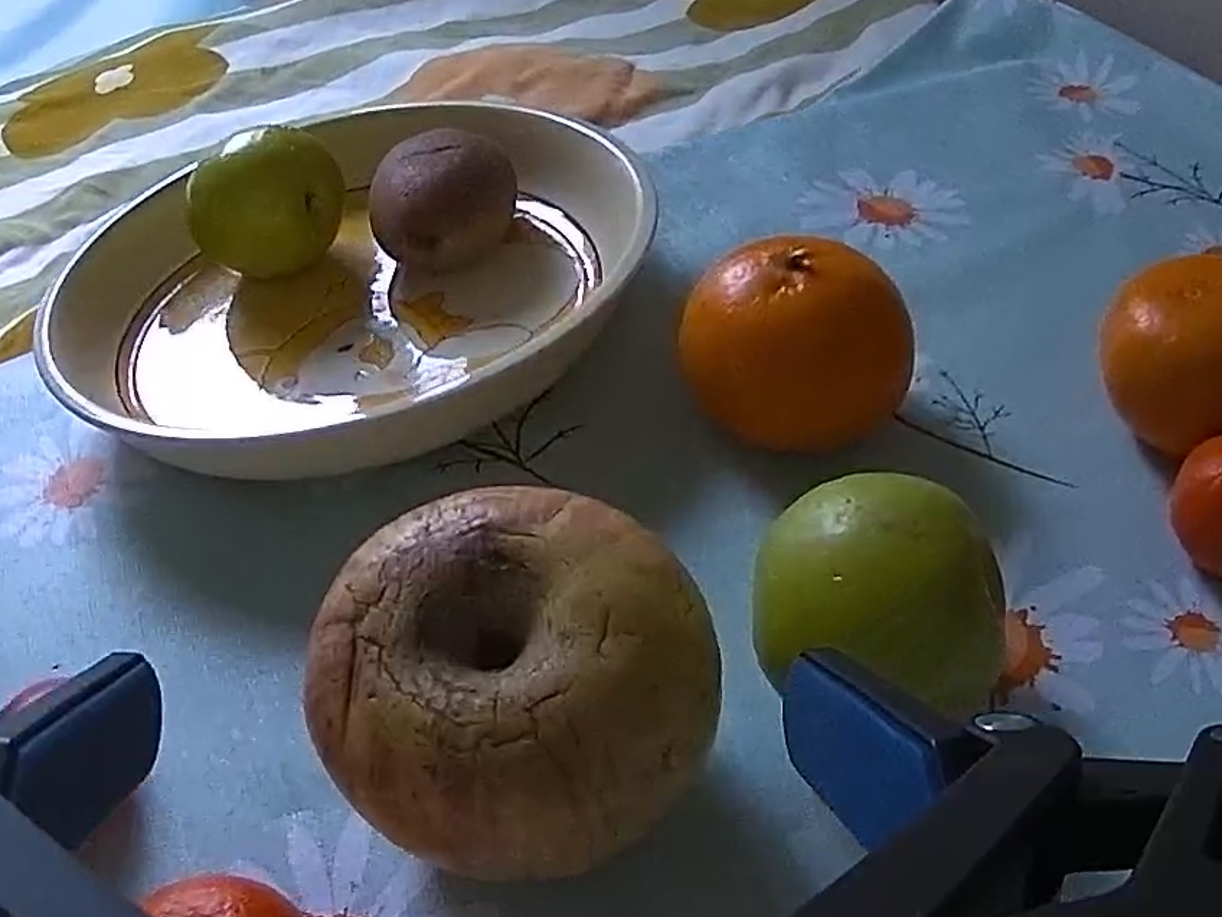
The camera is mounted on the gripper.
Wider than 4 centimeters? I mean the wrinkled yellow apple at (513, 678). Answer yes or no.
yes

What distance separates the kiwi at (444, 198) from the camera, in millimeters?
about 339 millimeters

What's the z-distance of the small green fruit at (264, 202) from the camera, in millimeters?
about 348 millimeters

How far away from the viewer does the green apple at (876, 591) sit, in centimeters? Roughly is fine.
about 18 centimeters

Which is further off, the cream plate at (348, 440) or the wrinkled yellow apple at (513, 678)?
the cream plate

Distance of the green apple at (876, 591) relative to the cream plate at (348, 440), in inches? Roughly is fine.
about 5 inches

